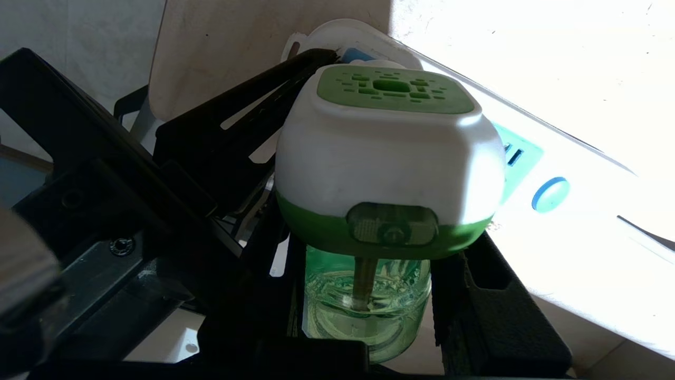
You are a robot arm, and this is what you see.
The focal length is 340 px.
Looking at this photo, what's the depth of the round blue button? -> Around 7 inches.
